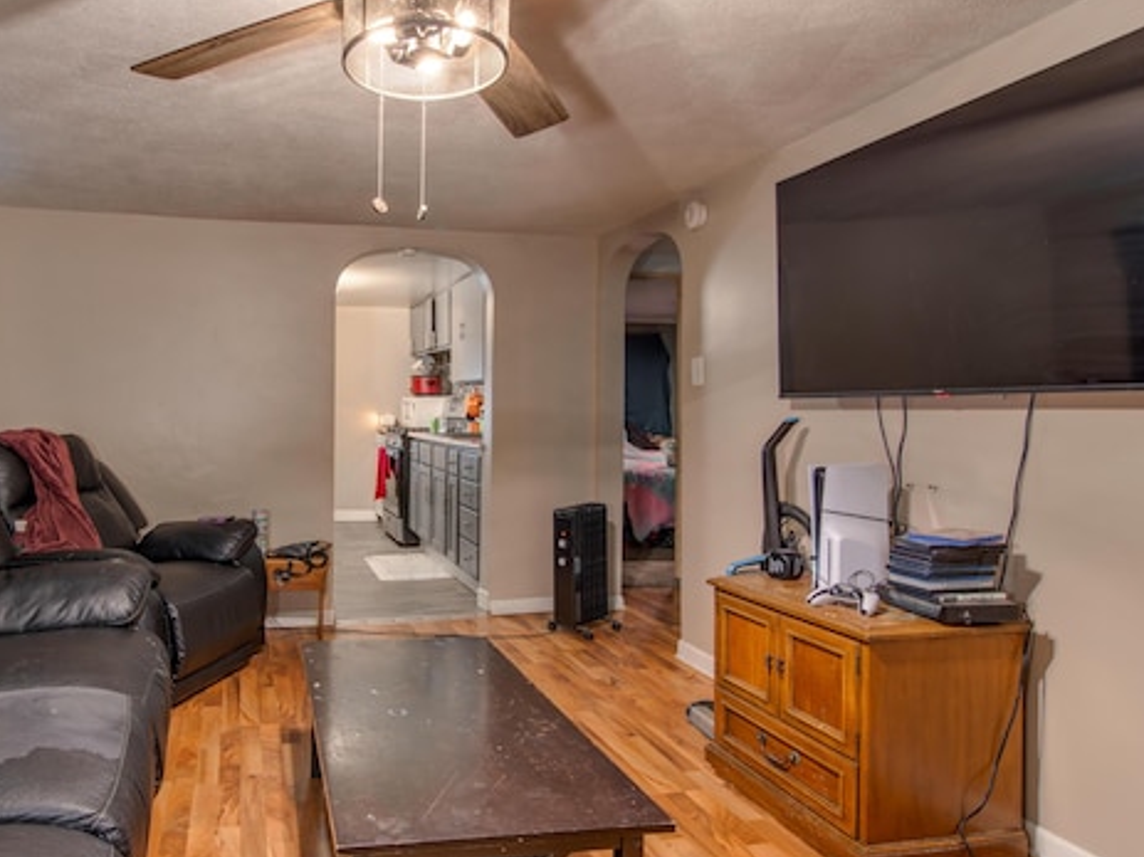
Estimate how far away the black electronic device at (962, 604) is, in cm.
218.2
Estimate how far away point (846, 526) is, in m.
2.541
